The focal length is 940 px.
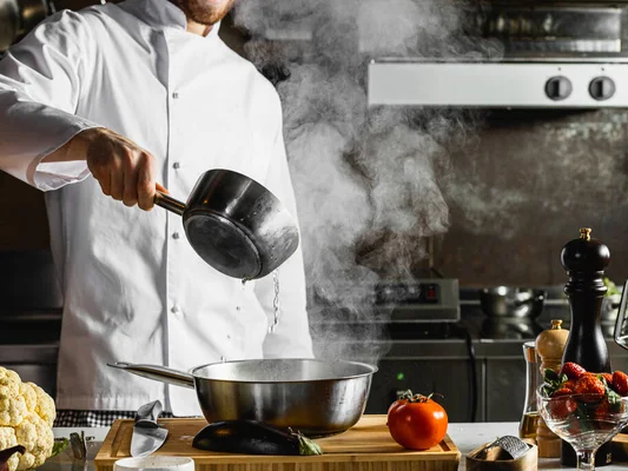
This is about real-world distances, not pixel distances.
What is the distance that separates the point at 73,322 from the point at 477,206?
186cm

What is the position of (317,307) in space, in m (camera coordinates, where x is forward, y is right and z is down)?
(3.03, 0.01, 0.23)

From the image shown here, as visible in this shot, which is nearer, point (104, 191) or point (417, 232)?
point (104, 191)

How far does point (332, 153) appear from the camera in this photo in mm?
3413

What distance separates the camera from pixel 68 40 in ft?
6.61

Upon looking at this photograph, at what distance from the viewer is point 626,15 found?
11.3 feet

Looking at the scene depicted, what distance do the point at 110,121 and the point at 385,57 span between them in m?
1.17

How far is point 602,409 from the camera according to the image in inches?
50.1

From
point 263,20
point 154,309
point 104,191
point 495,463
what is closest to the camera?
point 495,463

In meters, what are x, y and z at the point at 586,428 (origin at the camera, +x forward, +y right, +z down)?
(1.28, 0.37, 0.26)

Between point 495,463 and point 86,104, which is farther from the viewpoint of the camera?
point 86,104

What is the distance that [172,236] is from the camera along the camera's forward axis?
2043 mm

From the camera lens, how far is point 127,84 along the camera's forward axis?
2085 mm

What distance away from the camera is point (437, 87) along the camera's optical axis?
2.94 metres

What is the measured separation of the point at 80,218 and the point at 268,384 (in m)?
0.89

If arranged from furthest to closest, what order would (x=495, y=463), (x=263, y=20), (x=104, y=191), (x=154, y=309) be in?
(x=263, y=20)
(x=154, y=309)
(x=104, y=191)
(x=495, y=463)

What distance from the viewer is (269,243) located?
4.55ft

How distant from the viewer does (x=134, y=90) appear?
2089 millimetres

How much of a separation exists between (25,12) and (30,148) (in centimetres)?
181

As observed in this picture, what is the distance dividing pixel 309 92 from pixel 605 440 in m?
2.27

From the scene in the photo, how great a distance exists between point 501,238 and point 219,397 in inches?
92.0

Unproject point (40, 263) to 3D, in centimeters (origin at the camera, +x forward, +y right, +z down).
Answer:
(329, -96, 10)

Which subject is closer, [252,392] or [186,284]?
[252,392]
